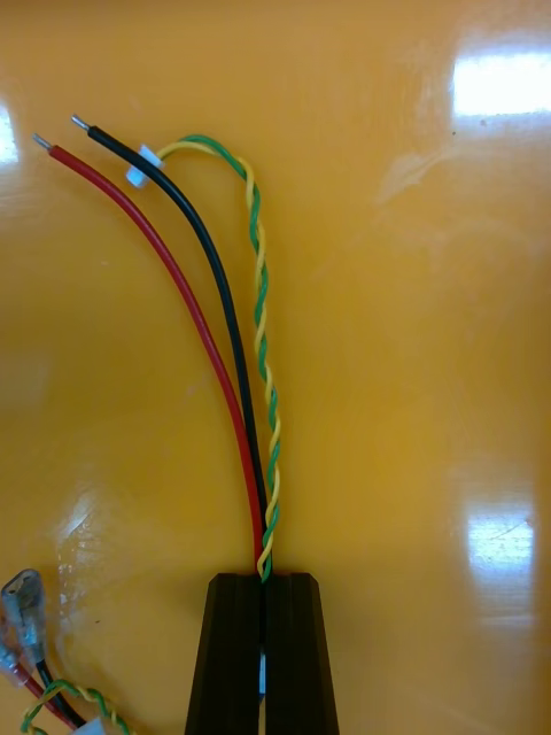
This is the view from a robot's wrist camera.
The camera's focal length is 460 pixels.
the surface at [382, 547] / the surface at [147, 561] distance: 2.2 inches
viewer distance to the surface at [261, 307]: 3.6 inches
measured depth of the surface at [147, 561]: 4.2 inches
larger camera distance the surface at [320, 23] or the surface at [382, 547]: the surface at [382, 547]
depth at the surface at [532, 550]: 4.1 inches
camera-to-surface at [72, 286] distance: 3.6 inches
the surface at [126, 349] distance to camera: 3.7 inches
